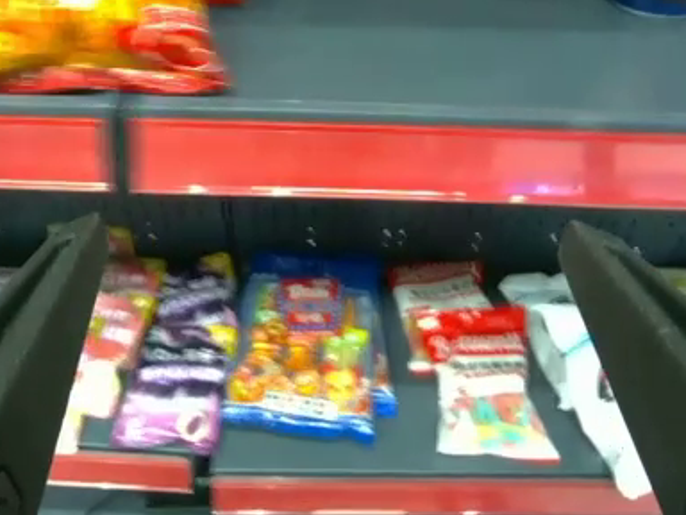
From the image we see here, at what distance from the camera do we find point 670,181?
1.095 ft

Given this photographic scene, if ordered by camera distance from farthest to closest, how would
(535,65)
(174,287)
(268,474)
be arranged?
1. (174,287)
2. (268,474)
3. (535,65)

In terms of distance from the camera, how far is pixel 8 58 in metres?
0.30

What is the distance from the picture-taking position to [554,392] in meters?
0.68

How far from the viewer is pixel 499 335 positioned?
0.69m

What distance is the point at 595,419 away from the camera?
2.095 ft

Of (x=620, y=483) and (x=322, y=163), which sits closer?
(x=322, y=163)

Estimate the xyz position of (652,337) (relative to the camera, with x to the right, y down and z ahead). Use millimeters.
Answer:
(49, 13, 98)

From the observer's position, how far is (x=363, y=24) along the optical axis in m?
0.41

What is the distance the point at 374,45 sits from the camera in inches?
15.04

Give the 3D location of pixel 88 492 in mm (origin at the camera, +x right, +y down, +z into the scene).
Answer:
(-406, 375, 897)

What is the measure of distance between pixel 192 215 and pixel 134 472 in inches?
12.15

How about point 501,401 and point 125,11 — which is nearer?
point 125,11

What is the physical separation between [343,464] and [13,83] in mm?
462

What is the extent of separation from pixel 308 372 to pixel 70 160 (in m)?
0.39

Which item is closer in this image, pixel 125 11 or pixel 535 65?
pixel 125 11

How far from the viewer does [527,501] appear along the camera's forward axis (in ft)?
2.03

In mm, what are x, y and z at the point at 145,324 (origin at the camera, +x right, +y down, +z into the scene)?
(-233, 80, 673)

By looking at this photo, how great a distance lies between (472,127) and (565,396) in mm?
437

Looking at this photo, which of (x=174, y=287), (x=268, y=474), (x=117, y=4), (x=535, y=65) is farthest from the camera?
(x=174, y=287)

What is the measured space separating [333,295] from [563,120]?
0.42 meters

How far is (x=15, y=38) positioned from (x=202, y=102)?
0.331 ft

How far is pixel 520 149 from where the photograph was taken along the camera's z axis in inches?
12.72
